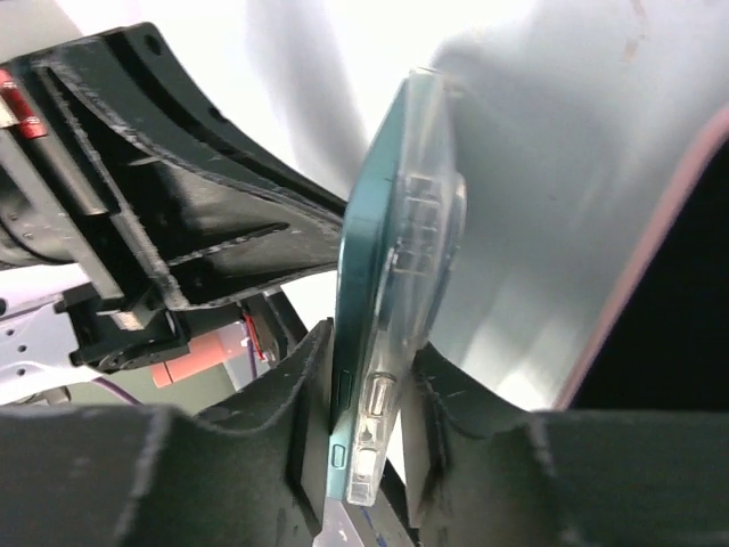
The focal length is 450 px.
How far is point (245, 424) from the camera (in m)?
0.066
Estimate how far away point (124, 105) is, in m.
0.141
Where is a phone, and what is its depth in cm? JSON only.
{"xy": [362, 251], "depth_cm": 9.5}
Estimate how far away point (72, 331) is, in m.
0.361
